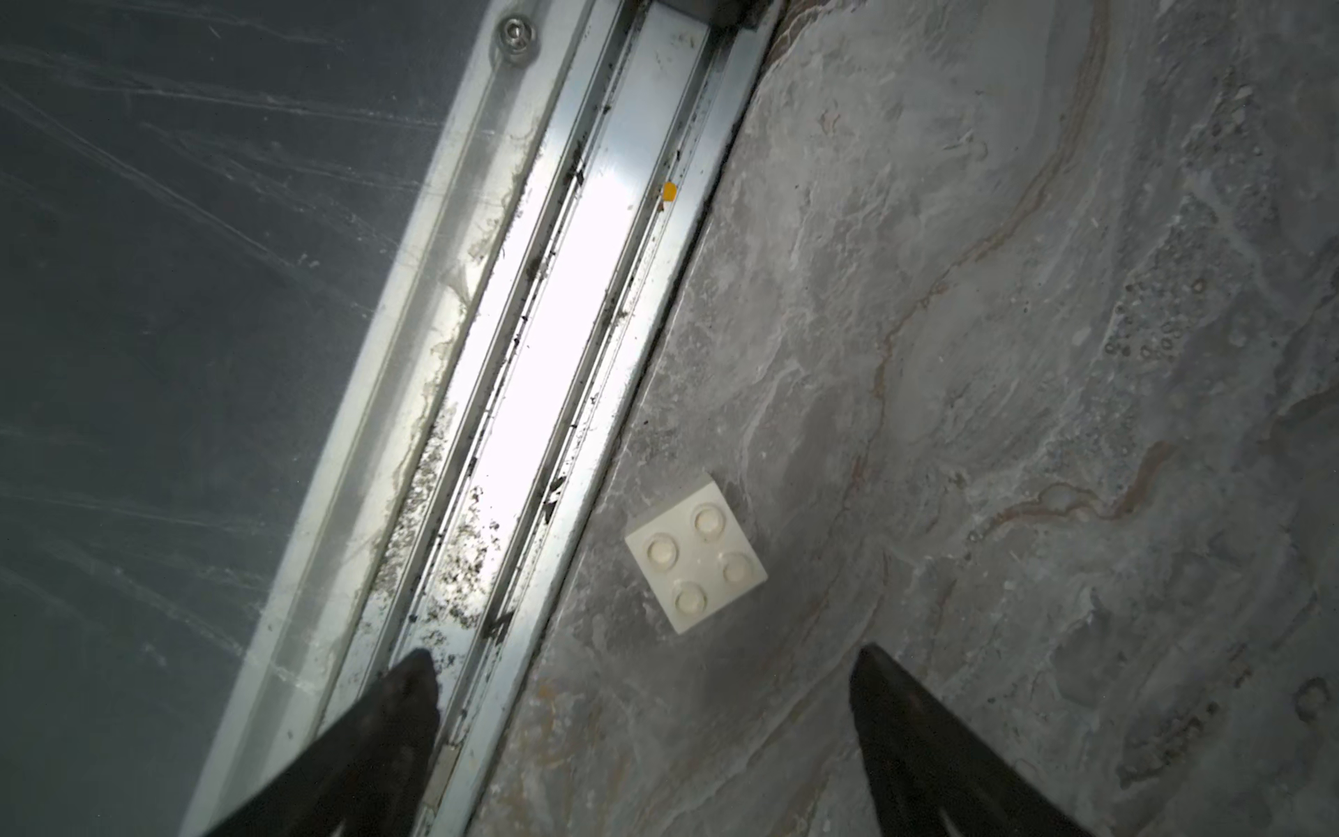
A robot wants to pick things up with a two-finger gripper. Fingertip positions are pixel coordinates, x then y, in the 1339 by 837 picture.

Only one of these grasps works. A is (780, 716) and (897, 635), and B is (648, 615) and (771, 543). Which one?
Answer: B

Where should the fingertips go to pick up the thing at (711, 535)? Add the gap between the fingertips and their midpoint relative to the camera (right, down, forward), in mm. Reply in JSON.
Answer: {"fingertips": [[620, 589], [762, 497]], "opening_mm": 54, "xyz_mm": [14, 41, 154]}

